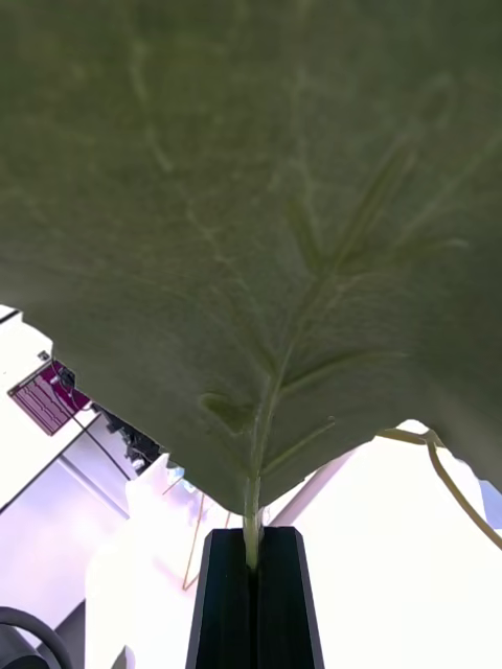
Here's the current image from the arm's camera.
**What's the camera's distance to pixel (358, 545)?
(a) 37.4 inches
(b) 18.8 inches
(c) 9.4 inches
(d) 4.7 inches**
(b)

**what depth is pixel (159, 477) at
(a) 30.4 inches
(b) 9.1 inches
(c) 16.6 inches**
(a)

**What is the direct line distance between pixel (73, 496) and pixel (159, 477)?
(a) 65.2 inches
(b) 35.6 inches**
(a)

